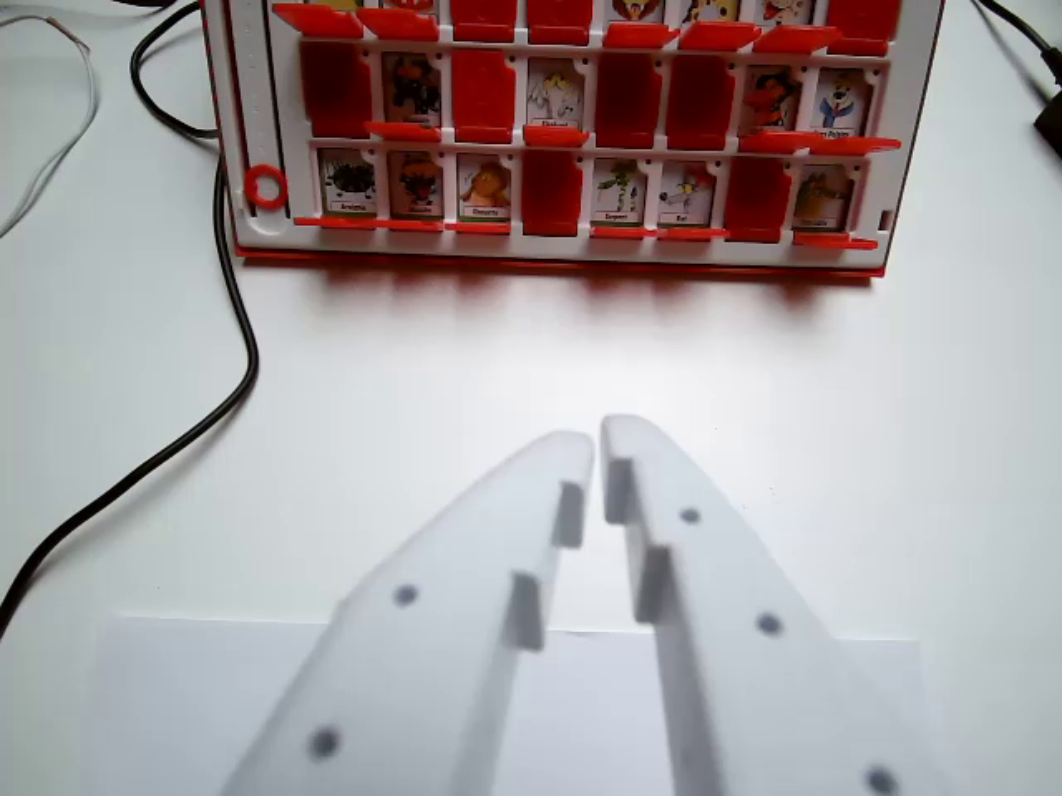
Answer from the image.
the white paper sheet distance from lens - 19.6cm.
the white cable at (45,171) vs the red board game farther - The white cable.
